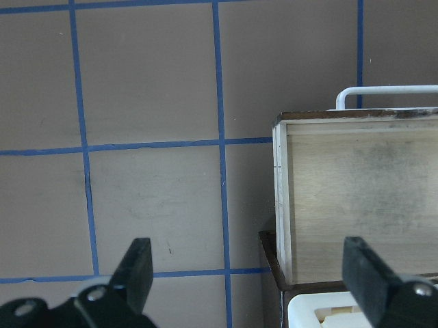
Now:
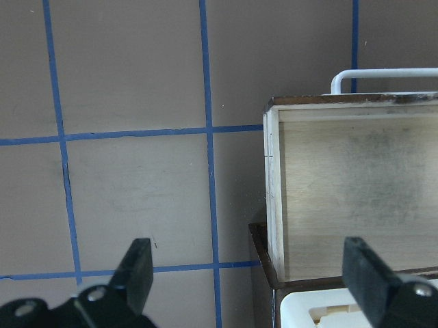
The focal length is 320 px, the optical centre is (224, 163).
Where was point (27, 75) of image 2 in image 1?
[55, 91]
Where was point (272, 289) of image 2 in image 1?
[280, 291]
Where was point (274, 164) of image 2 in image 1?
[282, 174]
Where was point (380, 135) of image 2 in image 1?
[384, 148]
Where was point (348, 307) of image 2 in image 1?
[352, 308]
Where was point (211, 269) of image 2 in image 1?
[223, 275]
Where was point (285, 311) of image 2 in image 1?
[292, 311]
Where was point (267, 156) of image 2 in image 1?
[276, 166]
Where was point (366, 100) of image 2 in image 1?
[368, 115]
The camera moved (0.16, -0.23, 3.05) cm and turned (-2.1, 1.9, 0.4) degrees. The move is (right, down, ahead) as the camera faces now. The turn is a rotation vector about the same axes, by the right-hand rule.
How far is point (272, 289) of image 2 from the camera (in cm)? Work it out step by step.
In image 1: (280, 291)
Lens distortion: small
Without the rotation = (280, 291) rotated by (2.1, -1.9, -0.4) degrees = (269, 277)
Disparity in y = 277 - 289 = -12 px
Pixels from centre = 277 - 163 = 114 px
Depth = (focal length * move down - pixels from centre * move ahead) / disparity = (320 * (-0.23) - 114 * 3.05) / (-12) = (-73.6 - 347.7) / (-12) = -421.3 / (-12) = 35.1 cm
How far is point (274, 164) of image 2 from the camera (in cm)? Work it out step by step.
In image 1: (282, 174)
Lens distortion: small
Without the rotation = (282, 174) rotated by (2.1, -1.9, -0.4) degrees = (271, 162)
Disparity in x = 271 - 274 = -3 px, too small to triangulate
Depth ~ 38.2 cm
